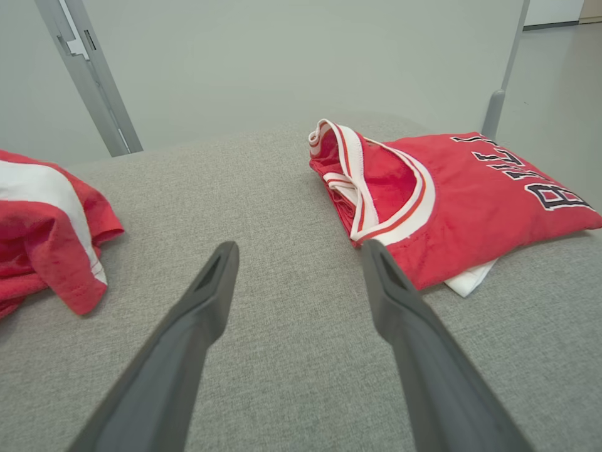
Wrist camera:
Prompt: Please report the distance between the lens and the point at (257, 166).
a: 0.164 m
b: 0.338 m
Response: b

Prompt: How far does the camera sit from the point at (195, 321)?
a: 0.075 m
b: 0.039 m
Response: a

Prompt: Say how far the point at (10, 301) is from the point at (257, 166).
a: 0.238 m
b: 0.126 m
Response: a

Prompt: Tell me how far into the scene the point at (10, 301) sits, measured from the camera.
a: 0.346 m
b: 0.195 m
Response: b

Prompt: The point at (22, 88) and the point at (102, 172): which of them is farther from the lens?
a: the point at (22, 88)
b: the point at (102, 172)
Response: a

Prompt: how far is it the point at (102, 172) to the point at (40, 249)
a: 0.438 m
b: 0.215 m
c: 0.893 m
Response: b

